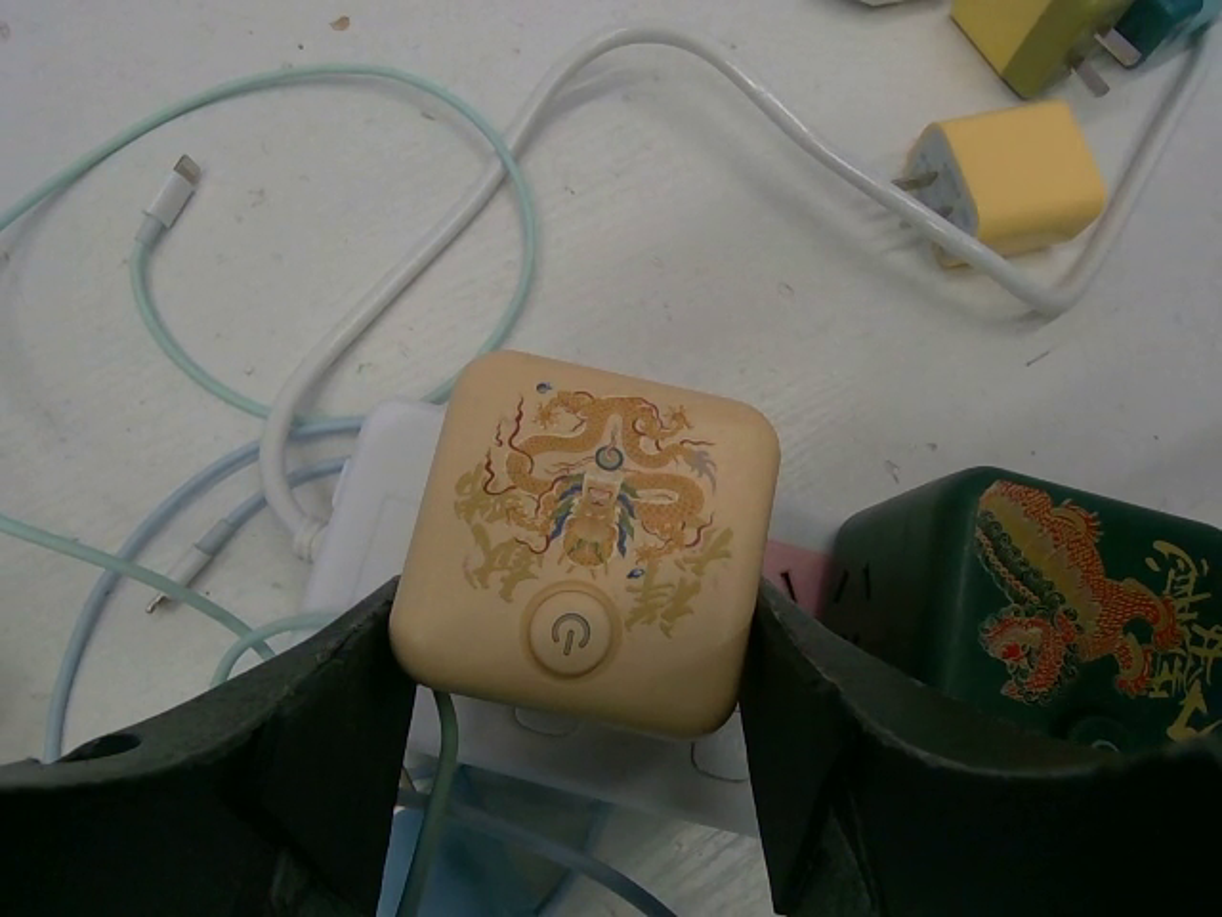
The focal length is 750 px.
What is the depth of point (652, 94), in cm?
24.6
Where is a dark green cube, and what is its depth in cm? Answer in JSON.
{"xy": [1058, 606], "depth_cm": 12.0}
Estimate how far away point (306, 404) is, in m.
0.213
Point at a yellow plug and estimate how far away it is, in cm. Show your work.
Position in the image: (1012, 176)
Edge pixels: (986, 112), (1015, 253)
Apparent span = √((1015 - 986)² + (253 - 112)²) = 144 px
Real span ≈ 4.2 cm
Distance from the camera = focal length × real span / apparent span = 750 × 4.2 / 144 = 21.9 cm
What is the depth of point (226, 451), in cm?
20.8
